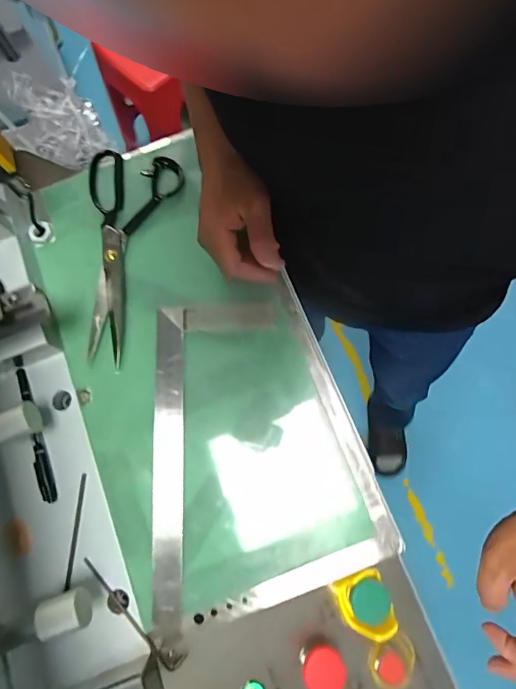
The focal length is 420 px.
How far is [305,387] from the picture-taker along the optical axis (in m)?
0.428

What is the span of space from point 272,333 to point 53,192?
0.320 m

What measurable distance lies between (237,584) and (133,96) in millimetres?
1322

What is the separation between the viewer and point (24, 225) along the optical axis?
47.1cm

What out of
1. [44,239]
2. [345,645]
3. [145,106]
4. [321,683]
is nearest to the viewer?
[321,683]

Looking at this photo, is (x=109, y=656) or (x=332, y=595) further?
(x=332, y=595)

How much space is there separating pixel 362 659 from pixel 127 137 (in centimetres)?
163.3

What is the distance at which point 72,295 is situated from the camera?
0.457m

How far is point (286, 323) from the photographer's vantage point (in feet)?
1.421

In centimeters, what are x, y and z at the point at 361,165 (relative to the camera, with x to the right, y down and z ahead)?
(10.0, -17.3, 41.1)

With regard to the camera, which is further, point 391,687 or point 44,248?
point 44,248

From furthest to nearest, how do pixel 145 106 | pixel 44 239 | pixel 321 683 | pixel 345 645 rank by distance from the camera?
pixel 145 106
pixel 44 239
pixel 345 645
pixel 321 683

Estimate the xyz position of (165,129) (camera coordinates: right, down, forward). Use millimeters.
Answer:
(-280, -650, 1260)

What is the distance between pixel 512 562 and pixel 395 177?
1.138ft

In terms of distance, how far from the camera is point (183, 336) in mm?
439

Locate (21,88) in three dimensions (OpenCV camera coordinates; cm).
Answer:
(-52.9, -57.4, 92.1)

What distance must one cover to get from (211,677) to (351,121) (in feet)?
1.747

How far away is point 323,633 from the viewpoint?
420mm

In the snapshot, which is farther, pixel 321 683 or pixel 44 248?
pixel 44 248

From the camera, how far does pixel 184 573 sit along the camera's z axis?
39.0 centimetres

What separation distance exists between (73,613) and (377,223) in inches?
17.16

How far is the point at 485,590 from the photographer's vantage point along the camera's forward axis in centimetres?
35.9

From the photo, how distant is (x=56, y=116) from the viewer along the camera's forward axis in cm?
94.6
